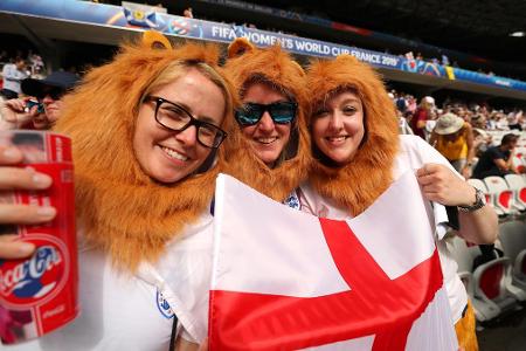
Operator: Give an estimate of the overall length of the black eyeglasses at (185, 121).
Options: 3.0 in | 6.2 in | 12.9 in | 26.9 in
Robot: 6.2 in
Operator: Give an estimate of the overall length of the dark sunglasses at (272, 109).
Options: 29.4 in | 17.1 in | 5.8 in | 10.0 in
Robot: 5.8 in
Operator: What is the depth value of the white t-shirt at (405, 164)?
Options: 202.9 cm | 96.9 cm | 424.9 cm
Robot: 96.9 cm
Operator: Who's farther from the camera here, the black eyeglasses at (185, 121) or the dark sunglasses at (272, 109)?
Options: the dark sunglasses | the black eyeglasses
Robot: the dark sunglasses
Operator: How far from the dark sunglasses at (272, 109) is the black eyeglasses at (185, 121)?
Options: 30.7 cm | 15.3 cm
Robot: 30.7 cm
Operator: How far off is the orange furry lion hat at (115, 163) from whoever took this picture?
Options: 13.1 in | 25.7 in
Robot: 25.7 in
